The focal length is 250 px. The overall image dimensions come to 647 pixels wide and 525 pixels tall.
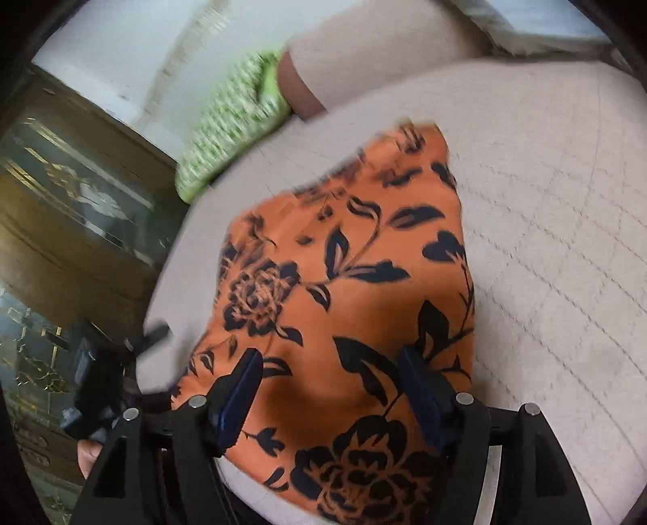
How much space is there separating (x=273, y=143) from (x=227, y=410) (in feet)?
2.12

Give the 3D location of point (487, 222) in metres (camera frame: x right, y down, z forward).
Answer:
(0.114, -0.041, 0.148)

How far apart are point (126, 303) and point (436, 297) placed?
1.36 m

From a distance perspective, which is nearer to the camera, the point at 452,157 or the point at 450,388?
the point at 450,388

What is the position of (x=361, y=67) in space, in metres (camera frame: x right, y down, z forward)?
(0.072, -0.455, 0.387)

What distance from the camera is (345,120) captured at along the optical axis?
1.258 ft

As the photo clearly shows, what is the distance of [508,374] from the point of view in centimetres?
10.0

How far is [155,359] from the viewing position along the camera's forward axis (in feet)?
1.37

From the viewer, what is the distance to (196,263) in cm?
46.7

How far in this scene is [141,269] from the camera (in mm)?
1026

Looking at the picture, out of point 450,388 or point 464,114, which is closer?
point 450,388

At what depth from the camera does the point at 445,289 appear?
4.15 inches

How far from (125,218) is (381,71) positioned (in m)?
1.27

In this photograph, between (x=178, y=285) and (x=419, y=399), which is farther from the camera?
(x=178, y=285)

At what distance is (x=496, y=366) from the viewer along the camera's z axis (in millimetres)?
106

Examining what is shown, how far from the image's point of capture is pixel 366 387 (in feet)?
0.35

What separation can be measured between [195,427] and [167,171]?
1462mm

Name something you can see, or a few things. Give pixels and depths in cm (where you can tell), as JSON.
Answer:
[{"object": "pale quilted cushion", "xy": [545, 242]}, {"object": "green patterned cloth", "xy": [230, 125], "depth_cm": 53.7}]
